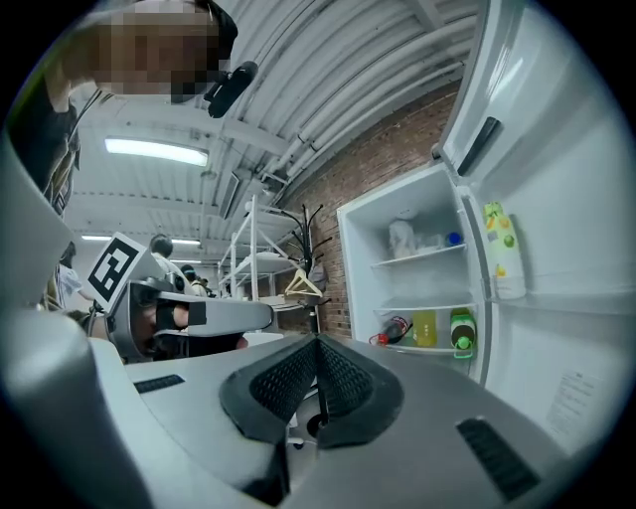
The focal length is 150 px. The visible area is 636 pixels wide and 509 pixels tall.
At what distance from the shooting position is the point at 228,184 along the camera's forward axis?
6.362ft

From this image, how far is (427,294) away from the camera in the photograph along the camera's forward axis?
69.9cm

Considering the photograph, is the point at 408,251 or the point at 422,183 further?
the point at 408,251

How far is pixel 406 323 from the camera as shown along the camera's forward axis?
0.627 meters

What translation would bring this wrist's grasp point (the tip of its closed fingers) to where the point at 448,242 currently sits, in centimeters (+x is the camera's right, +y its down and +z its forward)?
(53.3, -11.2, 38.0)

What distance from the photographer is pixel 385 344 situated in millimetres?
540

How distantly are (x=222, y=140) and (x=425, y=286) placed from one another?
2506 millimetres

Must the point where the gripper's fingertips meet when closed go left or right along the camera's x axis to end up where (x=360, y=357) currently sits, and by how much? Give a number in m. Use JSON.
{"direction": "right", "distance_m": 0.031}

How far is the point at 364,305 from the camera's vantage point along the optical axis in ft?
1.962

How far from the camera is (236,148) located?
1591mm

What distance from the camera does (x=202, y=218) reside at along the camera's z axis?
2.842m

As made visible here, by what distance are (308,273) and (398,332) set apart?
24.59 inches

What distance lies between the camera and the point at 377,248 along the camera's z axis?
780 mm

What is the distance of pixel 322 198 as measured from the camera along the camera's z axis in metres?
1.617

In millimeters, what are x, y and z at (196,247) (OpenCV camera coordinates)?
(-3482, -282, 3653)

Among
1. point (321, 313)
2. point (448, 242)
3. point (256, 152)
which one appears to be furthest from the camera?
point (256, 152)

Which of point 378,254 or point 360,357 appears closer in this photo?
point 360,357

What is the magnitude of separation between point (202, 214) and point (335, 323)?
315.4cm

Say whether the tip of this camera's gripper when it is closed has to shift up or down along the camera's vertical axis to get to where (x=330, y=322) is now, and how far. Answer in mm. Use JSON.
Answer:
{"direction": "down", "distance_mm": 600}

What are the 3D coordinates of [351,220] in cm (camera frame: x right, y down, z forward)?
(15.7, -16.7, 66.6)

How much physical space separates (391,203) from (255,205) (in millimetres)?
1139

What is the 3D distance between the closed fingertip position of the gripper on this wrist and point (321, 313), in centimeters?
151.5

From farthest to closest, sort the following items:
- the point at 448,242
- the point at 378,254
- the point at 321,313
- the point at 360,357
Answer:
the point at 321,313 > the point at 378,254 > the point at 448,242 > the point at 360,357

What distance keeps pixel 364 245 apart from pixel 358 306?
0.288 metres

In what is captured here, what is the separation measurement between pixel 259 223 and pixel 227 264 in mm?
2647

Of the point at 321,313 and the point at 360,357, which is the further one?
the point at 321,313

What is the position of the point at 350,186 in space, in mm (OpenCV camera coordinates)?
(316, -669, 1332)
